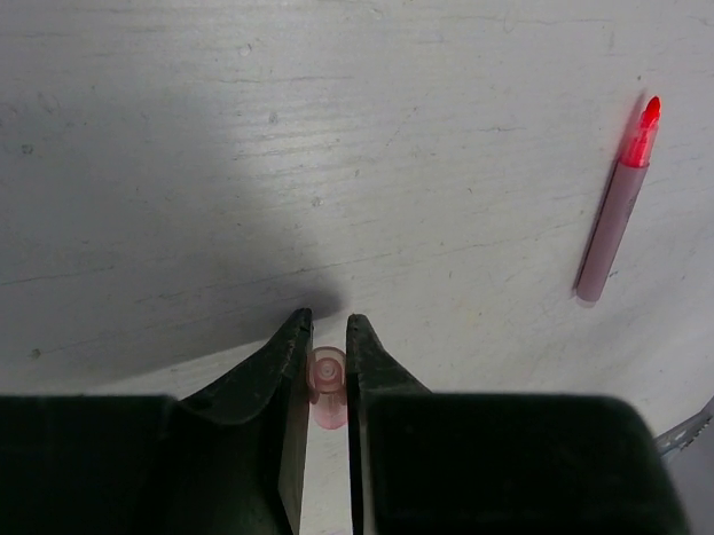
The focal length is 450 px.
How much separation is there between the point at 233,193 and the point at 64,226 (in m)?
0.038

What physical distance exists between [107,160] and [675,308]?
372 mm

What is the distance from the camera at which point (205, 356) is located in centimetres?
14.0

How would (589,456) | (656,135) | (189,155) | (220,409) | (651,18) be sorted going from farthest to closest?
(656,135)
(651,18)
(189,155)
(220,409)
(589,456)

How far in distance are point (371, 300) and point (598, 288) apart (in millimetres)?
132

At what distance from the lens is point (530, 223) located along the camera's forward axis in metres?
0.183

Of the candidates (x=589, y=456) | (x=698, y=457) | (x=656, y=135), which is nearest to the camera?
(x=589, y=456)

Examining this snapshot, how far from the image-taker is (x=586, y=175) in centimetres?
18.4

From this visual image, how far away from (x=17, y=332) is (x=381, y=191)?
103 mm

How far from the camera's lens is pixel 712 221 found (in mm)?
271

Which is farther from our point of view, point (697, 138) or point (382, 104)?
point (697, 138)

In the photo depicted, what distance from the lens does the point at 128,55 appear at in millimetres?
87

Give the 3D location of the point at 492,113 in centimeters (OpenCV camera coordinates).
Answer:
(4.2, -4.8, 14.1)

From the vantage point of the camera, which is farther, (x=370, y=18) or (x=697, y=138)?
(x=697, y=138)

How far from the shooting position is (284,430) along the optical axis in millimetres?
83

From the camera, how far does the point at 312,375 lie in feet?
0.435

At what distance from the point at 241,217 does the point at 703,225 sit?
0.277m

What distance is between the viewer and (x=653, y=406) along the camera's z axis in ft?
1.524

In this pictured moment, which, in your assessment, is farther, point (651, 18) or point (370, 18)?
point (651, 18)

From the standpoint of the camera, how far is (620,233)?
20.6 centimetres

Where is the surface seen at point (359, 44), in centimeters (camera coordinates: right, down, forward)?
(0.1, -5.4, 10.8)

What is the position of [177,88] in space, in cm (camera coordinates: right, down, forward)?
(-3.8, -3.8, 9.4)

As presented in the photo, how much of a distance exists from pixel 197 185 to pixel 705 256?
327mm
